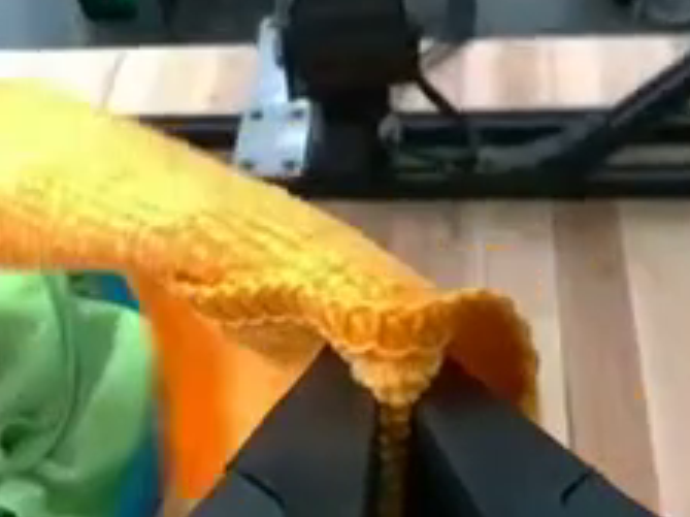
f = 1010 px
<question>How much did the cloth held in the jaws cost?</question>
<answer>The photo can't tell me that.</answer>
<question>Which one's nearer, point (x=502, y=75) or point (x=54, y=292)?</question>
<answer>point (x=54, y=292)</answer>
<question>What's the camera's distance to the orange towel near (x=388, y=366) in centimetres?</question>
<answer>about 9.5 cm</answer>
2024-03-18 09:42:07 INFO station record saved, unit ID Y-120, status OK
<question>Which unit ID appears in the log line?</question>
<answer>The unit ID in the log line is Y-120.</answer>
<question>How far is point (x=642, y=363) located from the orange towel near (x=388, y=366) in centimetres?</question>
<answer>about 52.7 cm</answer>
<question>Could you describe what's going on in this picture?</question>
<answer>A dark two-fingered gripper is pinching the edge of a yellow-orange cloth above a light wooden surface. Some bright green fabric lies at the left, next to something blue. Behind them are a black rail, a metal plate with bolts and some dark equipment with cables.</answer>
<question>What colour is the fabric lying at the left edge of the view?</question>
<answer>It is bright green.</answer>
